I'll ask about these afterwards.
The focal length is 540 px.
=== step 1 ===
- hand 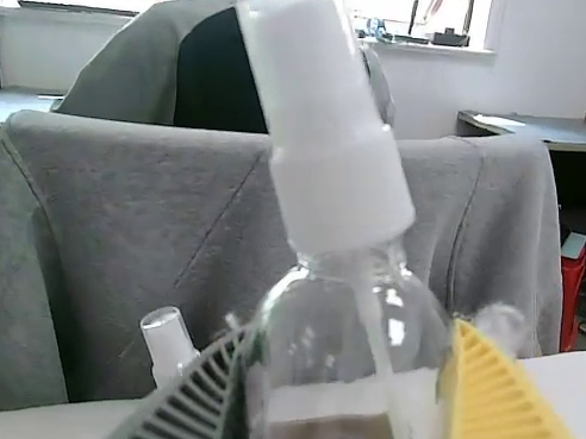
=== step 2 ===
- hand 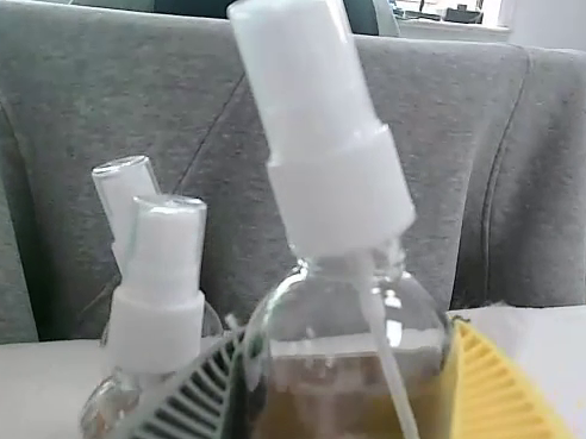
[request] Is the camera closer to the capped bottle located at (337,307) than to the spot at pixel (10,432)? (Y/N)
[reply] Y.
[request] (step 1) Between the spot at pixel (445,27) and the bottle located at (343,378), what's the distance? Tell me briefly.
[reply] Just about 2301 millimeters.
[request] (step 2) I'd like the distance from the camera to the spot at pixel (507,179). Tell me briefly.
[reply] Roughly 422 millimeters from the viewpoint.
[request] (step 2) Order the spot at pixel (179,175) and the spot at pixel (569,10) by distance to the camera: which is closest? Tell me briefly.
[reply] Going with the spot at pixel (179,175).
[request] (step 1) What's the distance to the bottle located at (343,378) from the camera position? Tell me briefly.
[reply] 97 millimeters from the camera.
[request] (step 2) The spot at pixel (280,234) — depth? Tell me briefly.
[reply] It's roughly 353 millimeters from the lens.
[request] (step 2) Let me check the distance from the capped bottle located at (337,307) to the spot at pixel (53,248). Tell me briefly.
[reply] Somewhere around 323 millimeters.
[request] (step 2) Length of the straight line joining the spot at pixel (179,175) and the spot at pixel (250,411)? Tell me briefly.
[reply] Around 266 millimeters, point to point.
